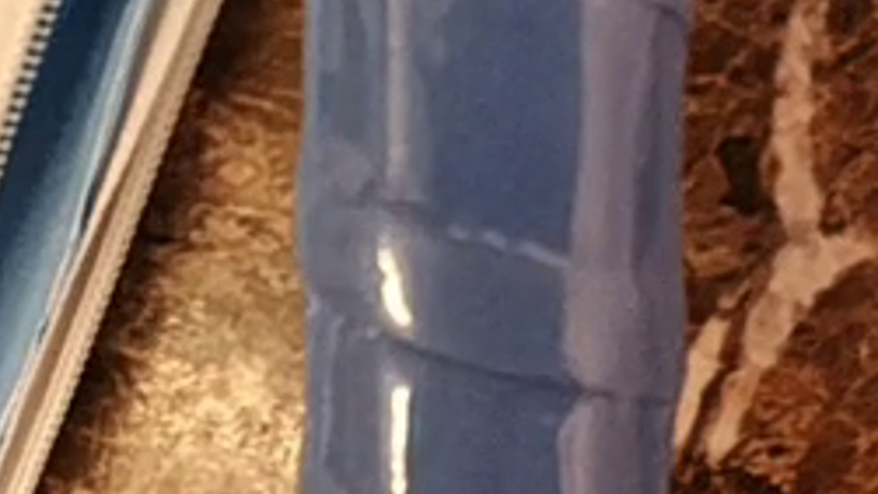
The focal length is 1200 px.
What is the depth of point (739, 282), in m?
0.126
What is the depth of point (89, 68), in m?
0.124
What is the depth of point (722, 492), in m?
0.125
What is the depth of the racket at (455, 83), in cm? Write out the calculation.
Physical span ≈ 2.3 cm
Edges: (304, 81), (678, 88)
Span in pixels = √((678 − 304)² + (88 − 81)²) = 374 px
Distance from the camera = focal length × physical span ÷ span in pixels = 1200 × 2.3 ÷ 374 = 7.4 cm
